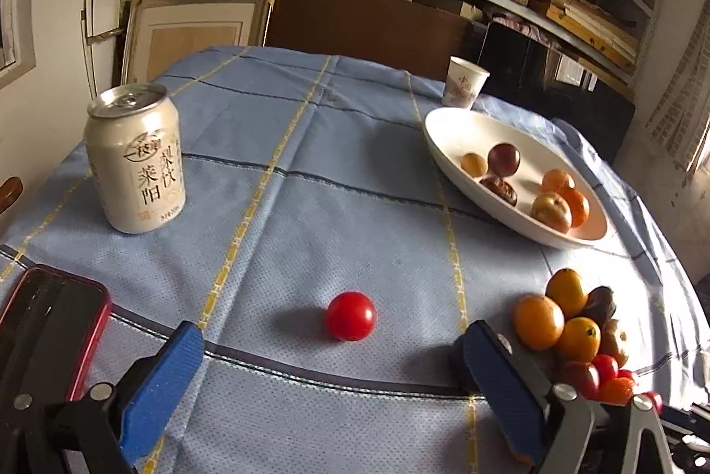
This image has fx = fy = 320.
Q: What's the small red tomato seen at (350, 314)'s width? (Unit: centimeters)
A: Approximately 2.7 cm.
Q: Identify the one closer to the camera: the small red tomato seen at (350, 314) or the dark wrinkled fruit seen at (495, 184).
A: The small red tomato sits closer.
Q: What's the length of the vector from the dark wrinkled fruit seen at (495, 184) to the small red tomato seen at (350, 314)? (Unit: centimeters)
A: Somewhere around 20.0 cm.
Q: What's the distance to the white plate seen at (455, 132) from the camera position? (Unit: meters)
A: Its depth is about 0.375 m.
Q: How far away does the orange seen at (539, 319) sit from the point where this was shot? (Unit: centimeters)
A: Somewhere near 17.6 cm.
